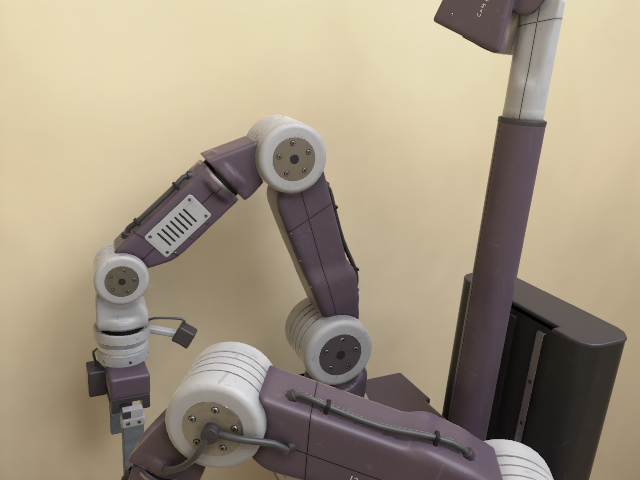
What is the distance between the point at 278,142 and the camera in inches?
27.69

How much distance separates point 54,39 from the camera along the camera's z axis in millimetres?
715

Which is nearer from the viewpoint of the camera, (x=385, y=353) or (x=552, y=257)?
(x=385, y=353)

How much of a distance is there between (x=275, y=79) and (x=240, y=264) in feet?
0.946

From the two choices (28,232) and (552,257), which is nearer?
(28,232)

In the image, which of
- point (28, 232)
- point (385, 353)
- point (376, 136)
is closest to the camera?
point (28, 232)

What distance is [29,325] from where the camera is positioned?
31.81 inches

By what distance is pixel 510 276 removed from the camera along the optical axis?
690 millimetres

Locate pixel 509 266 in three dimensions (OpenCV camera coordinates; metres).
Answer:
(0.222, 0.031, 0.685)

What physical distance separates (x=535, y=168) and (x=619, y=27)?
2.203 ft

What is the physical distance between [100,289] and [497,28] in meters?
0.530

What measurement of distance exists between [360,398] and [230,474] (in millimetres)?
590

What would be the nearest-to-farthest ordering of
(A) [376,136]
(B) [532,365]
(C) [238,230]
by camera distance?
(B) [532,365] < (C) [238,230] < (A) [376,136]

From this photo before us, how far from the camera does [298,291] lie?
3.246 feet

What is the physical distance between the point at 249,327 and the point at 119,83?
16.92 inches

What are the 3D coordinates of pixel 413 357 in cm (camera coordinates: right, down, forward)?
(18.5, 23.3, 116.0)

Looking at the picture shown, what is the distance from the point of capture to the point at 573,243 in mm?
1270

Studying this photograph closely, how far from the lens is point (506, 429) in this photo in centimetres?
77.7

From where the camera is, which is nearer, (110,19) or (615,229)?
(110,19)

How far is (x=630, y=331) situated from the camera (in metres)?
1.475

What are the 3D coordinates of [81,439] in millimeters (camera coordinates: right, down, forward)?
(-365, 305, 896)

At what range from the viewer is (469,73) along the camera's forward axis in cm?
100.8

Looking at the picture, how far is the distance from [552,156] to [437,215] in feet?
0.938
